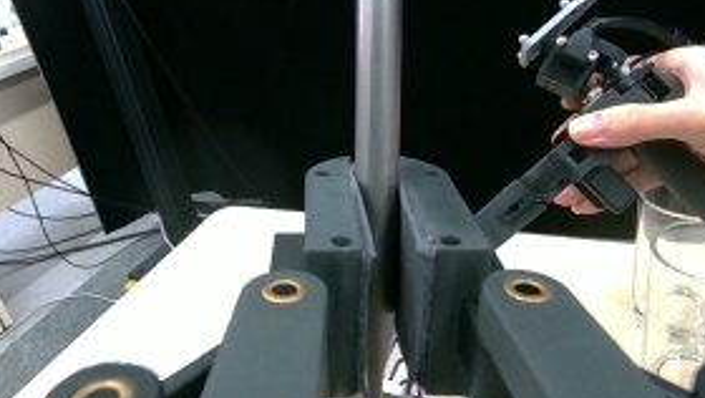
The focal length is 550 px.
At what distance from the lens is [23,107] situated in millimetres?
1564

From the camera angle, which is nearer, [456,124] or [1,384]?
[456,124]

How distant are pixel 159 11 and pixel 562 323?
148.7 cm

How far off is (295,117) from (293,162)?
5.54 inches

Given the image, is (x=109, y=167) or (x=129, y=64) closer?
(x=129, y=64)

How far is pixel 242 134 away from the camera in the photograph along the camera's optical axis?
1484mm

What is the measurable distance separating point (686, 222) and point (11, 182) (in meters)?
1.732

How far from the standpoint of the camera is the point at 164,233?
5.547 ft

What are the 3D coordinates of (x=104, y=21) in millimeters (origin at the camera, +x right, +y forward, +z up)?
(-638, 1348, 456)

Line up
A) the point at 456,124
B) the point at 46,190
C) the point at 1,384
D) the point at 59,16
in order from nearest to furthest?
the point at 456,124 → the point at 59,16 → the point at 1,384 → the point at 46,190

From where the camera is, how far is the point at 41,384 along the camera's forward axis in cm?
46.5

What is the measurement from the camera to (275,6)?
123.1 cm

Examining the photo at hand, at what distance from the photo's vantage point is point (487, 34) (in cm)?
105.7

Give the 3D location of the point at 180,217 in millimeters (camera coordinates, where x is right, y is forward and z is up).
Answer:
(-528, 1650, -56)

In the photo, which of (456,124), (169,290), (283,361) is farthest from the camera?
(456,124)

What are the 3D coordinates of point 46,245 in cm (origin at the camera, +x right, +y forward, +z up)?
(-114.0, 198.6, -17.3)

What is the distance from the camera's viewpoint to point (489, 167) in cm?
120.3

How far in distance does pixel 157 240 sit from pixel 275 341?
197.6 cm

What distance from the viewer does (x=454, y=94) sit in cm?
115.2

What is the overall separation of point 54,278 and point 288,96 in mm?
1101

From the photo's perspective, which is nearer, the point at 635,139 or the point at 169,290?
the point at 635,139

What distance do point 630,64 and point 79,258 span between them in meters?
1.958

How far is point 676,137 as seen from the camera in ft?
0.901
